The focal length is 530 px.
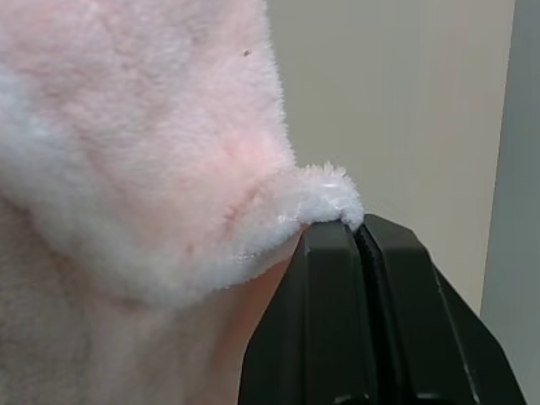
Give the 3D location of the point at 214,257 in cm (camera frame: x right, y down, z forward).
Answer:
(-0.9, 0.9, 9.0)

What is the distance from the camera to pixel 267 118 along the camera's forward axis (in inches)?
4.12

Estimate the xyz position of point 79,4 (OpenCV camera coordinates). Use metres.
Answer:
(-0.026, -0.027, 0.071)

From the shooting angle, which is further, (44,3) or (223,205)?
(223,205)

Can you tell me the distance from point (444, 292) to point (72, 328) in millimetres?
55

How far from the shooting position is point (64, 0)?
70 mm

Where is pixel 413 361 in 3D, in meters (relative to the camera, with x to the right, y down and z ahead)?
(0.017, 0.019, 0.063)

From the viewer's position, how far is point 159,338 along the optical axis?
92 millimetres

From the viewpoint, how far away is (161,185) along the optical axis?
0.09 meters

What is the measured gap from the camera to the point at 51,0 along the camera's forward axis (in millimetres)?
69

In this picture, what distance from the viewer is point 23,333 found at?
7.8cm

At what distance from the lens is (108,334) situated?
85mm

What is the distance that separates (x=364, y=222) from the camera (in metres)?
0.09

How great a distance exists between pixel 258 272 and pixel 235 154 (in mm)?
22

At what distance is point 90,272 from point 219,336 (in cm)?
2.9

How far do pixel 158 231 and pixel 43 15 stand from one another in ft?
0.12

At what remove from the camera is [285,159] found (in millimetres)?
105

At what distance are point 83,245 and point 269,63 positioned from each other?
0.168 ft
